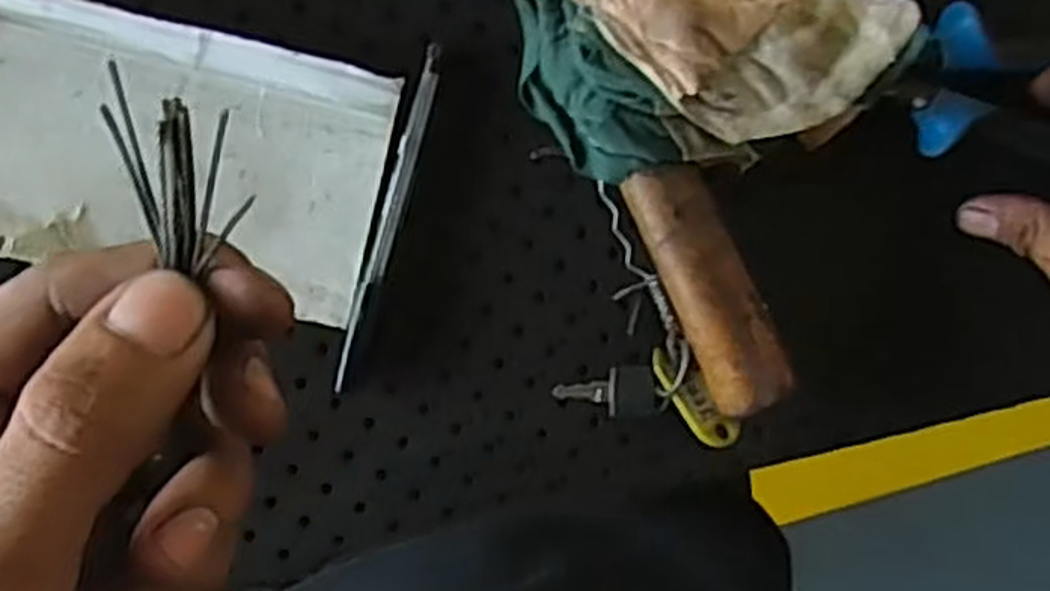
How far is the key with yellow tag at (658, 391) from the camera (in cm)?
40.4
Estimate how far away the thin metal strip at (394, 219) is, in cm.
39.2
